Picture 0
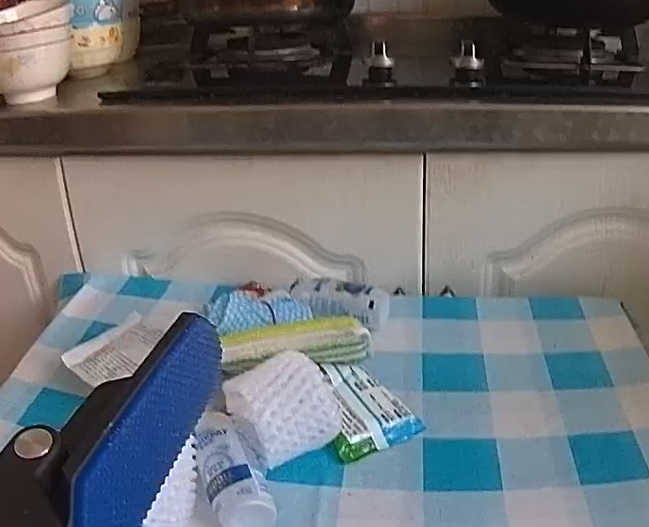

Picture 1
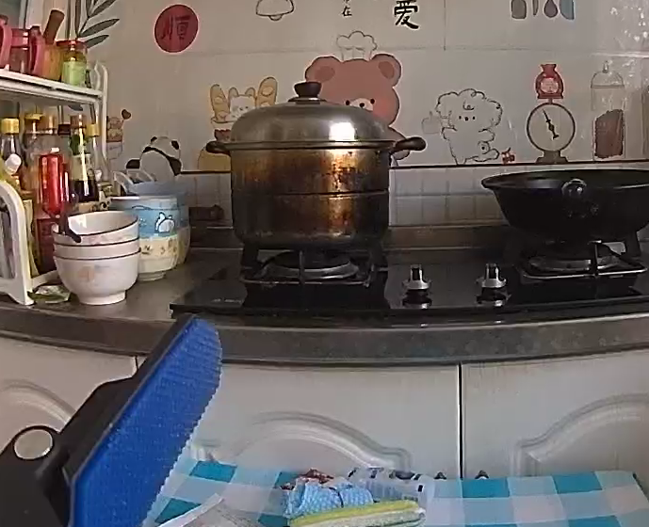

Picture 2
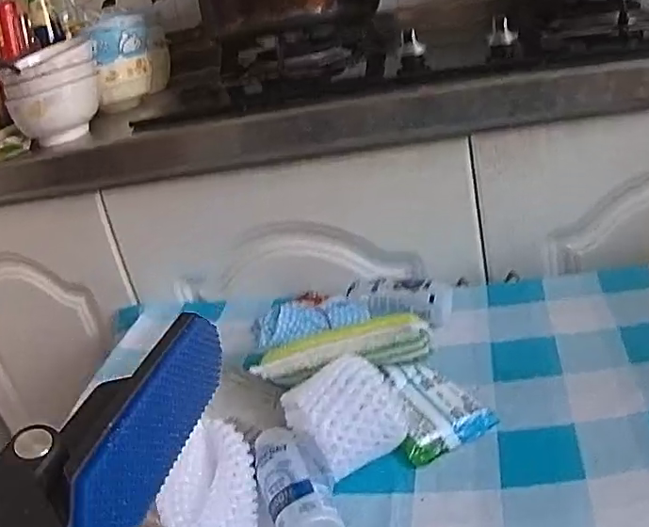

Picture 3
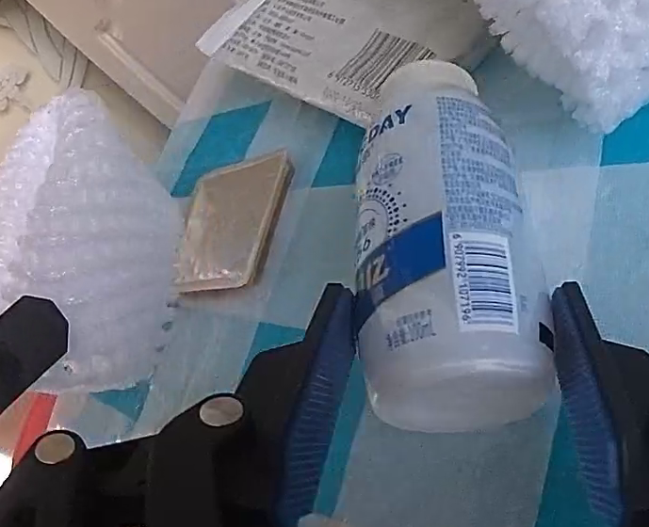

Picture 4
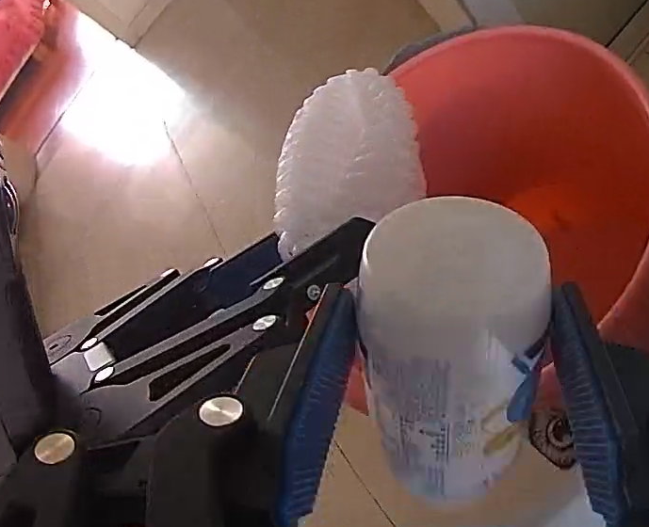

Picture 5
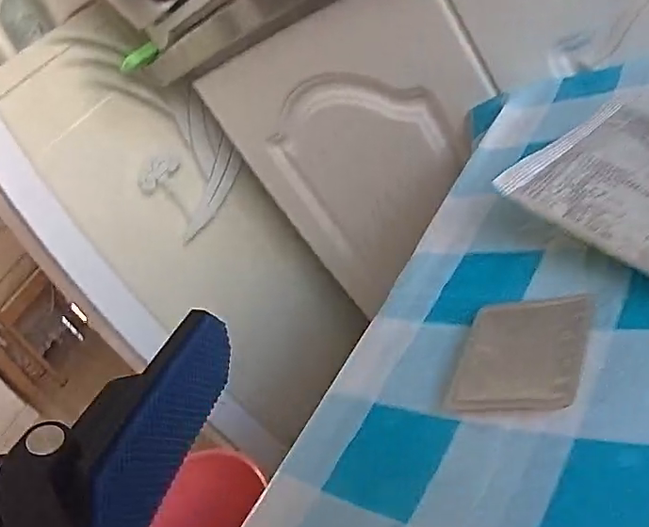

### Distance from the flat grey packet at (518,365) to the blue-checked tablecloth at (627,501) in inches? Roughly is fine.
3

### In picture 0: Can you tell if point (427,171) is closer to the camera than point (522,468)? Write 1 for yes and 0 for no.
0

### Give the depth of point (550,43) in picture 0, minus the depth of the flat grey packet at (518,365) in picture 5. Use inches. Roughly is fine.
18

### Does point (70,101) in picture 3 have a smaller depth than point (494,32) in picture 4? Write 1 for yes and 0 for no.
1

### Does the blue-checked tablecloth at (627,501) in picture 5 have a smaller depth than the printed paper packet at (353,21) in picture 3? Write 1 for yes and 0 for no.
1

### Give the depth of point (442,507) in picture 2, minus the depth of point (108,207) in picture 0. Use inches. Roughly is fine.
-11

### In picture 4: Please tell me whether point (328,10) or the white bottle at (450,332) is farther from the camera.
point (328,10)

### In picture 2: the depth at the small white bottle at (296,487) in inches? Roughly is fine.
13

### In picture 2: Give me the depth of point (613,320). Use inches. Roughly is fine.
19

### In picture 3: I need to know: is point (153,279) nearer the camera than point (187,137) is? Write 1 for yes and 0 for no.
1

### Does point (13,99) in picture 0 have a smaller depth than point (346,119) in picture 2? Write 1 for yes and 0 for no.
0

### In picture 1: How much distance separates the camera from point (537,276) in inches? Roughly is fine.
32

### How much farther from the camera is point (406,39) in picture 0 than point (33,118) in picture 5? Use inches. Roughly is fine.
8

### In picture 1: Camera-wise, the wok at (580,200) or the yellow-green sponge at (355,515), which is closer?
yellow-green sponge

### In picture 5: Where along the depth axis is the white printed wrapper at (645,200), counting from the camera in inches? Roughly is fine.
9

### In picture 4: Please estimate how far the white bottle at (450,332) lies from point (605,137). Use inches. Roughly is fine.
11

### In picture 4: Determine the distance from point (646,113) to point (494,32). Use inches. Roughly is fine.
4

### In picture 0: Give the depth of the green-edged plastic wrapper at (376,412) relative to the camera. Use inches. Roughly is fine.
18

